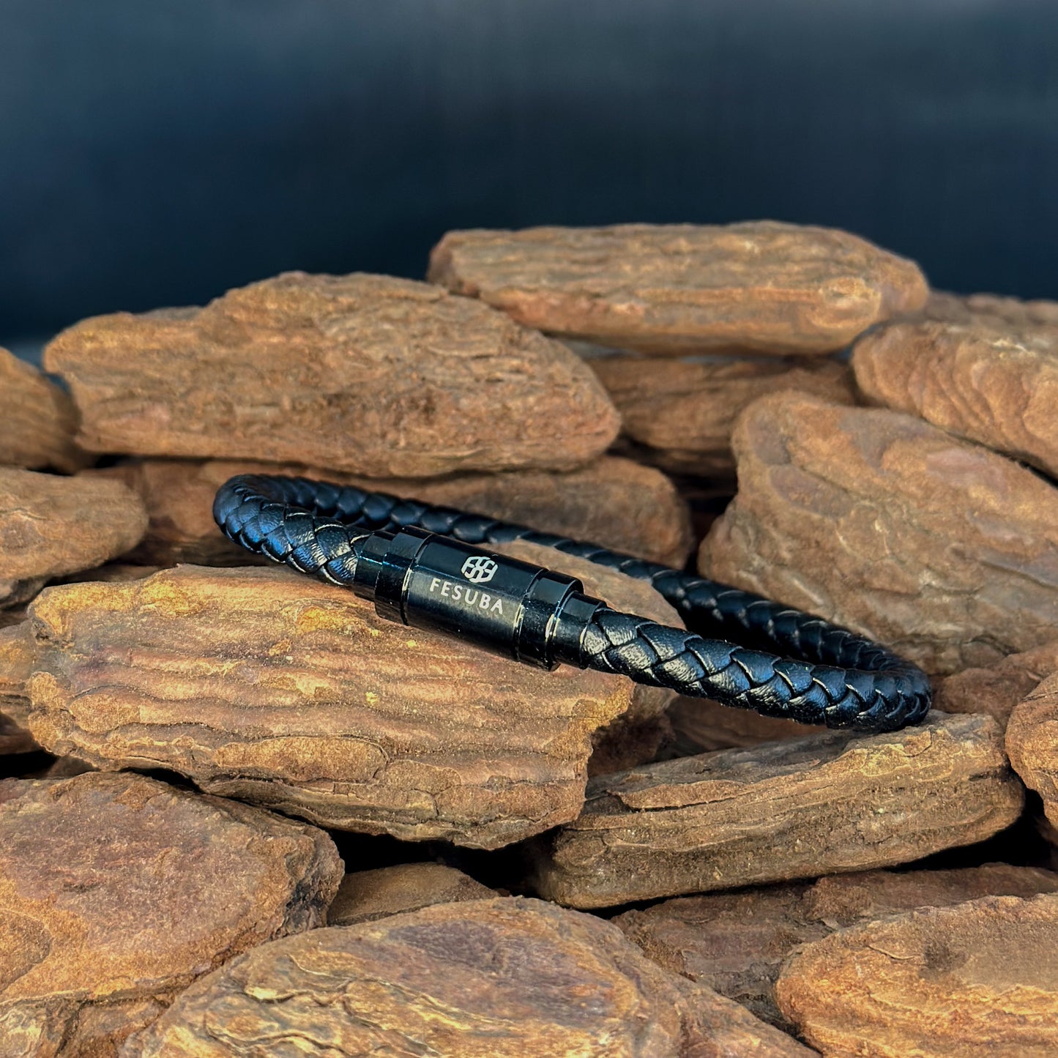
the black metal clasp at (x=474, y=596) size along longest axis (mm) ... 23
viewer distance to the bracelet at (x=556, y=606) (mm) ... 148
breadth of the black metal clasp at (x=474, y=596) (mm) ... 9
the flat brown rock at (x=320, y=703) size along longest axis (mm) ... 59
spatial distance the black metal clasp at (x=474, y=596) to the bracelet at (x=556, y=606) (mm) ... 8
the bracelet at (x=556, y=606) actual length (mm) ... 73
